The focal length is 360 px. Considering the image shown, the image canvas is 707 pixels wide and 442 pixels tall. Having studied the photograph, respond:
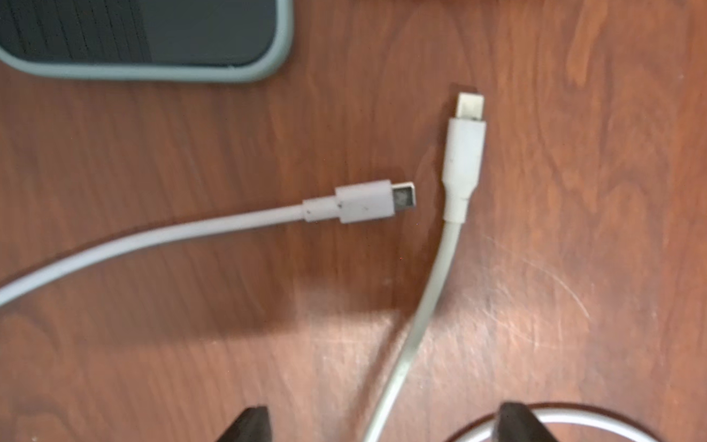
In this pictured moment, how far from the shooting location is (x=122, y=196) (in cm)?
11.3

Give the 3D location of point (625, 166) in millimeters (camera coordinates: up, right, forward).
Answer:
(16, 87, 106)

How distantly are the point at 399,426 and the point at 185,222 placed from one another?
9.8 centimetres

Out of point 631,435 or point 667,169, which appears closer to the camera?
point 667,169

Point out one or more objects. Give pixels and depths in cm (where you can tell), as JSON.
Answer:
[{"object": "bench", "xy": [688, 215], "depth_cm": 10.9}, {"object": "charging cable", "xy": [462, 160]}]

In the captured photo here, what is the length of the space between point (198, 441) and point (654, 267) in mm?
168

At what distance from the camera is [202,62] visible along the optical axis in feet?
0.316

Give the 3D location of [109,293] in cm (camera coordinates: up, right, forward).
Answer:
(-2.1, -7.5, 12.1)

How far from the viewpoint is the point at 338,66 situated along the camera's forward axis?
101mm

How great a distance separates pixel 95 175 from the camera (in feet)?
0.366

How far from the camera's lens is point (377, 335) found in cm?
12.3

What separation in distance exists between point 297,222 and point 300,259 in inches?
0.44

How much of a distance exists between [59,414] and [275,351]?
7.5cm

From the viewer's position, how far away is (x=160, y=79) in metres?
0.104

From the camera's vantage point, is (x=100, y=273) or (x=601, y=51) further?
(x=100, y=273)

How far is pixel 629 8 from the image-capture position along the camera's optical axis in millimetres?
94

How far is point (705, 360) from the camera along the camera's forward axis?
123 millimetres
